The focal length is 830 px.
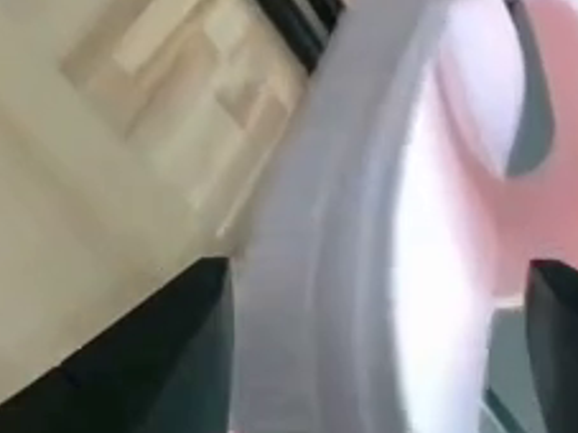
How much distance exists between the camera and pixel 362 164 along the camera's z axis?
0.140m

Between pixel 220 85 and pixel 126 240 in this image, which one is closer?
pixel 126 240

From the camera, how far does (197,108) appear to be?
0.646 meters

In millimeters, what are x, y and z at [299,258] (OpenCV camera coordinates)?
(2, 6, 133)

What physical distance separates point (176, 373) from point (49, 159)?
325 mm

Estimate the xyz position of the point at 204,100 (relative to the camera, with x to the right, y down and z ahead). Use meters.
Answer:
(-0.066, -0.092, 0.653)

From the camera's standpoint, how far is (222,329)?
0.096 meters

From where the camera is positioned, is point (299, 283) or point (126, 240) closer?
point (299, 283)

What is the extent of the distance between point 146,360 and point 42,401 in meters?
0.011

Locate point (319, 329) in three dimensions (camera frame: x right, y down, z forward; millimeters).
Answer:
(5, 17, 128)

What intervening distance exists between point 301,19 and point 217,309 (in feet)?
2.171

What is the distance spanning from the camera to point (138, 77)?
60.8 cm

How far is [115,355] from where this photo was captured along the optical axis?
0.079m

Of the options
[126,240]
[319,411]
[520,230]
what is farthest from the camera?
[126,240]

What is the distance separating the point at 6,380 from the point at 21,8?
0.275 m

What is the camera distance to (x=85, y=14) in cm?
57.5

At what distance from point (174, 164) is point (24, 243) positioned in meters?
0.261

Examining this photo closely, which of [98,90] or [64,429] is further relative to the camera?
[98,90]

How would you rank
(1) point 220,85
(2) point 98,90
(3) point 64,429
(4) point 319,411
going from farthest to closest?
(1) point 220,85 > (2) point 98,90 > (4) point 319,411 > (3) point 64,429

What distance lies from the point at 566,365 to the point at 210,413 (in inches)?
1.57

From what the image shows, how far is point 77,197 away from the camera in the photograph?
0.394 m

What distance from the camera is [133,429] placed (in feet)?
0.220

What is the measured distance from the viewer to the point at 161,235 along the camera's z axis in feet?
1.407
